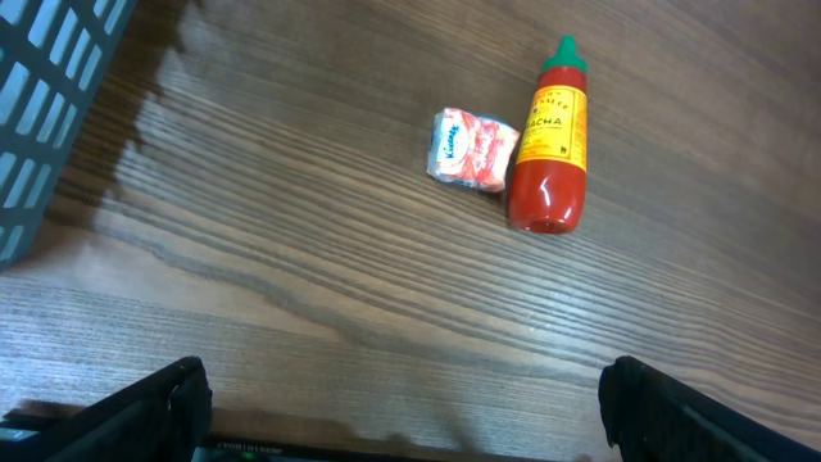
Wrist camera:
<question>If a marble started at the bottle at pixel [548, 185] and rolled straight toward the right edge of the photo, would it cross the photo's centre line?</question>
<answer>no</answer>
<question>Where should a robot be, right or left of the bottle at pixel [548, 185], to pull it away from the side edge of the picture it's nearest?</question>
<answer>left</answer>
